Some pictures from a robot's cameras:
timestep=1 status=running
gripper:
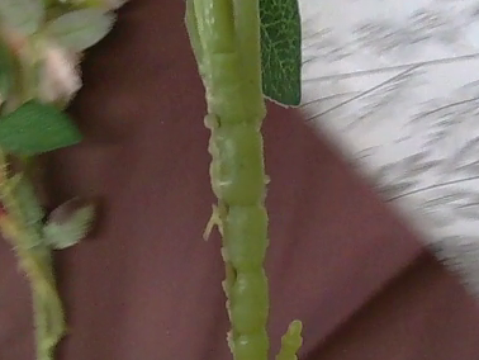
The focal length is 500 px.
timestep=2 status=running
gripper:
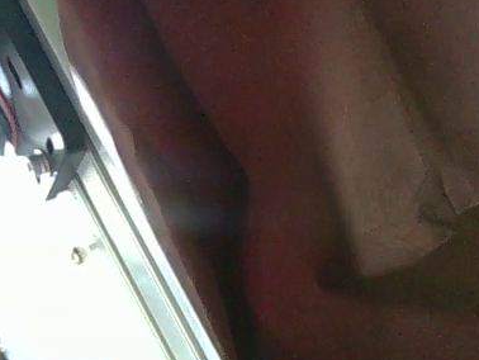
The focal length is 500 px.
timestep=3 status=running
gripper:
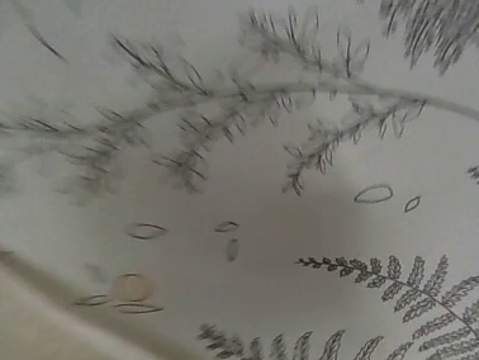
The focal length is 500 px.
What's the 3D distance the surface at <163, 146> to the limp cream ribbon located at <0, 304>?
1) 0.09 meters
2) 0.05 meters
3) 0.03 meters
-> 2
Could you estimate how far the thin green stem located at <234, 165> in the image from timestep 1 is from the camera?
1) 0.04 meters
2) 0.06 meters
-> 2
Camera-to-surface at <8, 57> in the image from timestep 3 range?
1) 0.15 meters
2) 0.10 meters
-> 2
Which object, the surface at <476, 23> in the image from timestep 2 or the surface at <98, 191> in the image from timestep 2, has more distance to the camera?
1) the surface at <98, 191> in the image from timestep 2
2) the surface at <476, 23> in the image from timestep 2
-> 1
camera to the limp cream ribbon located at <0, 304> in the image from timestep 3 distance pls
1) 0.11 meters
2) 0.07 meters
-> 1
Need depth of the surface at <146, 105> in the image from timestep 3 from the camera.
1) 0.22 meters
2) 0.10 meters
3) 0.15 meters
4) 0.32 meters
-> 2
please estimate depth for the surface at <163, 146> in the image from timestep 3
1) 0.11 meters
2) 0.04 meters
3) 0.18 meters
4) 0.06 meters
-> 1
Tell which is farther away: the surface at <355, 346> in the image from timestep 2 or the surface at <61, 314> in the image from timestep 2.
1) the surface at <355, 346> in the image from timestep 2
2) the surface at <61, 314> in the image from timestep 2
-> 2
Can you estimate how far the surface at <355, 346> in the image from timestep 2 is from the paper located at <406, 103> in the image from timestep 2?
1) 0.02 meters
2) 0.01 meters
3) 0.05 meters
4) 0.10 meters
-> 3
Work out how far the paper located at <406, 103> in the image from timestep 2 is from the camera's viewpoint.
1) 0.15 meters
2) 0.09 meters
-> 2
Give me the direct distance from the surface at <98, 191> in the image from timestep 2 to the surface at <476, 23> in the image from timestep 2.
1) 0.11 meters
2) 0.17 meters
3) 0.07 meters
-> 2
